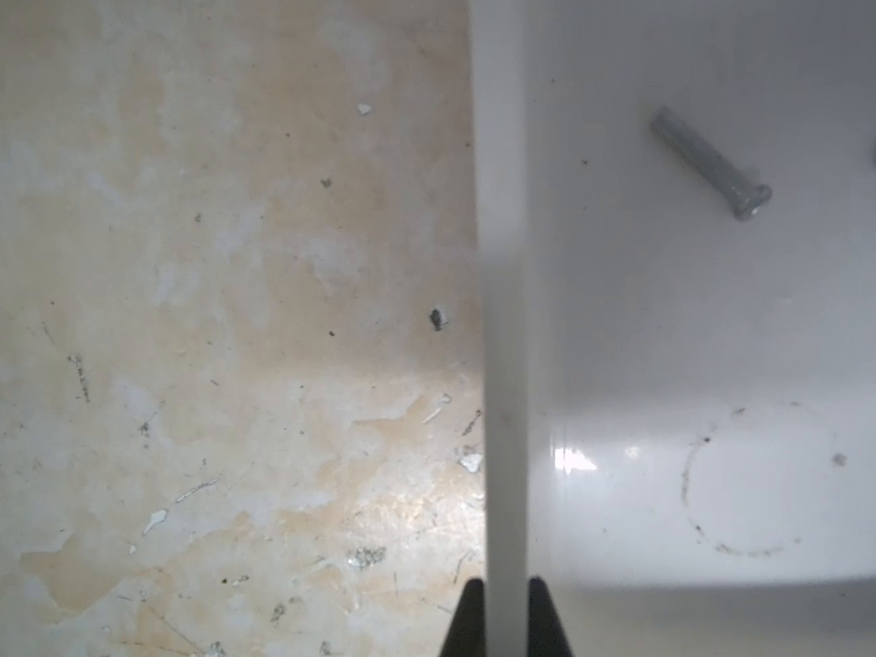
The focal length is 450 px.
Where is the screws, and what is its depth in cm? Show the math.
Location: (712, 167)
Edges: (650, 122), (759, 207)
Span in the image = sqrt((759 - 650)^2 + (207 - 122)^2) = 138 px
Real span ≈ 3.6 cm
Distance = focal length * real span / span in the image = 450 * 3.6 / 138 = 11.7 cm
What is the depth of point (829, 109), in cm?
11.5
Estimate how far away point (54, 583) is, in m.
0.174
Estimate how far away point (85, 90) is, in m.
0.140
